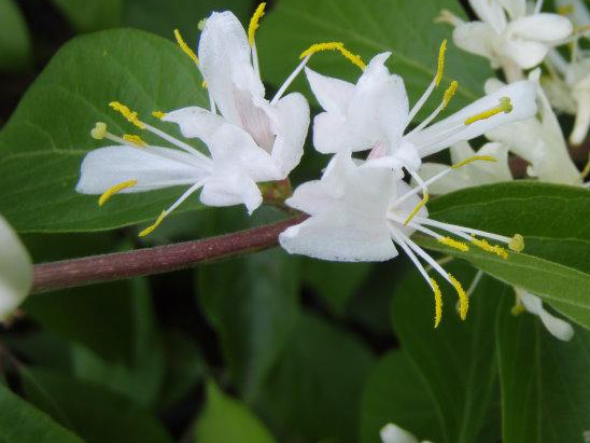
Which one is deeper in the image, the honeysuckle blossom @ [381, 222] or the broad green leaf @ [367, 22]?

That's the broad green leaf.

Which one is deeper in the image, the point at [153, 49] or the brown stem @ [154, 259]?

That's the point at [153, 49].

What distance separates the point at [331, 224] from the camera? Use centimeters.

The camera is 13.6 centimeters from the point at [331, 224].

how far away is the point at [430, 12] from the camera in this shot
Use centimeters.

18.4 centimeters.

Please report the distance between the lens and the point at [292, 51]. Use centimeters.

18.4 centimeters or so.

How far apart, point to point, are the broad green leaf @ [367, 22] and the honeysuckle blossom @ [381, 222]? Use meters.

Looks like 0.052 meters.

